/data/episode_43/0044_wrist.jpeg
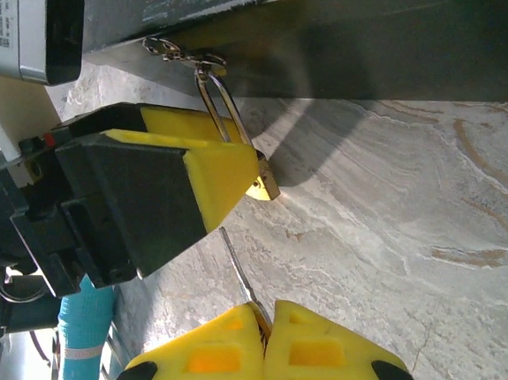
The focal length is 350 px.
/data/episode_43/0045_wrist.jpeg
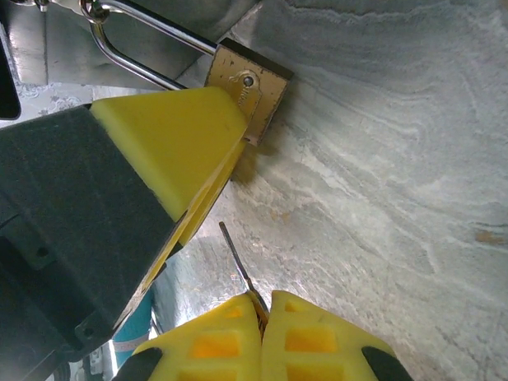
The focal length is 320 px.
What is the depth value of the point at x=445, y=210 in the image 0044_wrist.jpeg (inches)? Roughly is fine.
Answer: 5 in
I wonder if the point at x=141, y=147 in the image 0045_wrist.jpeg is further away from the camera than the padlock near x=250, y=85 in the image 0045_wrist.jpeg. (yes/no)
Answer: no
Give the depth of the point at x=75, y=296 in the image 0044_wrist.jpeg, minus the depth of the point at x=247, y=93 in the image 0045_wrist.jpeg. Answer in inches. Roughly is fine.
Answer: 8 in
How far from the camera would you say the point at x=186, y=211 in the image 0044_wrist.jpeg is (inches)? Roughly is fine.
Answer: 5 in
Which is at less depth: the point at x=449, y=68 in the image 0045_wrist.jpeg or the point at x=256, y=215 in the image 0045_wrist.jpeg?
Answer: the point at x=449, y=68 in the image 0045_wrist.jpeg
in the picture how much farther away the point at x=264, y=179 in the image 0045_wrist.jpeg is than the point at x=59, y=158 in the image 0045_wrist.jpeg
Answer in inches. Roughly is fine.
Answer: 2 in
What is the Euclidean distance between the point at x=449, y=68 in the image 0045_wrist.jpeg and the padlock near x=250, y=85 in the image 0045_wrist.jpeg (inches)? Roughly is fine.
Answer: 2 in
